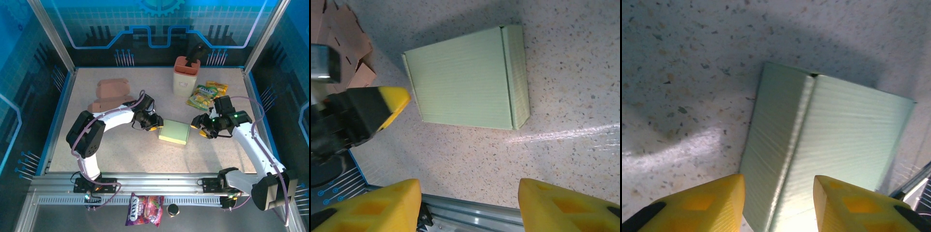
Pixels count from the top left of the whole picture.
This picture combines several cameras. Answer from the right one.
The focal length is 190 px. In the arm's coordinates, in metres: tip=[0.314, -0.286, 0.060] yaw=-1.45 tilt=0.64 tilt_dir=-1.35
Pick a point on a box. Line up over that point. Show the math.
Box: at (839, 140)
Spot straight below the gripper: (738, 143)
Error right in the image ≈ 0.048 m
Error up in the image ≈ 0.008 m
Image right, in the arm's axes = (cos(yaw), sin(yaw)) = (cos(-1.45), sin(-1.45)) = (0.121, -0.993)
Image up, in the arm's axes = (-sin(yaw), cos(yaw)) = (0.993, 0.121)
Move = error right × image right + error up × image up = 0.048 × (0.121, -0.993) + 0.008 × (0.993, 0.121) = (0.014, -0.047) m
Goal = tip + move = (0.314, -0.286) + (0.014, -0.047) = (0.328, -0.333) m
Distance to move = √(0.014² + (-0.047)²) = 0.049 m
Lined up to begin with (within 0.02 m)? 0.049 ≥ 0.02, so no
